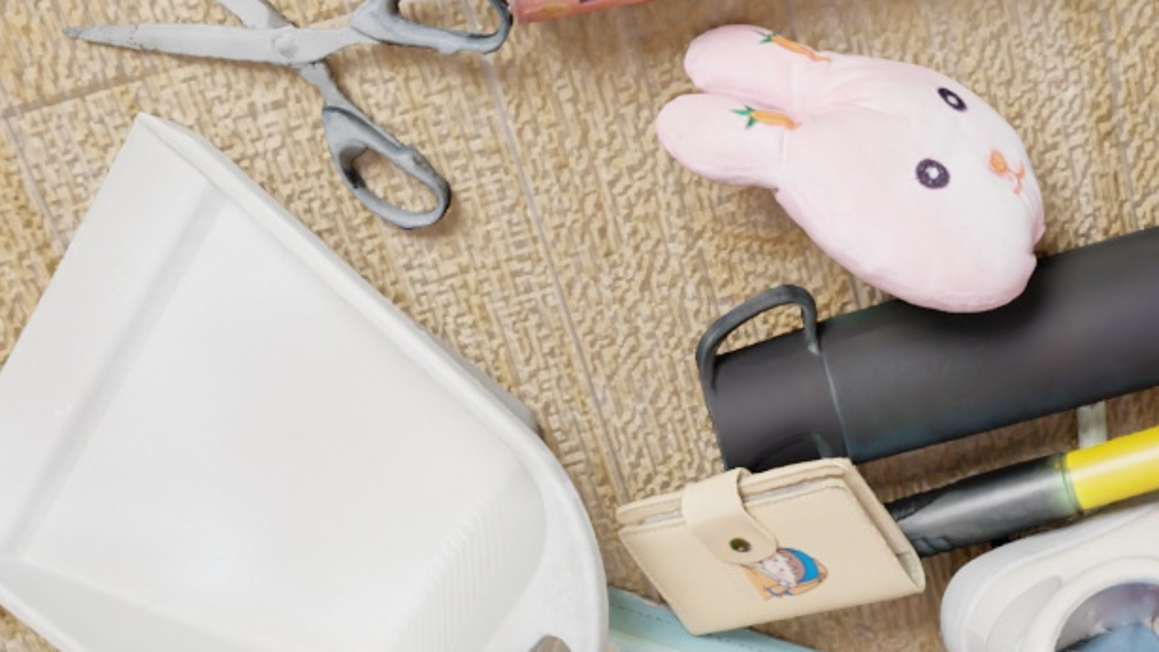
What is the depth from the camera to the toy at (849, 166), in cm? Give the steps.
Opposite edges: (682, 61), (1041, 240)
True size across the line of sight ≈ 15.8 cm
Size in the image = √((1041 - 682)² + (240 - 61)²) = 401 px
Focal length ≈ 1730 px
Depth = focal length · true size / size in the image = 1730 · 15.8 / 401 = 68.2 cm
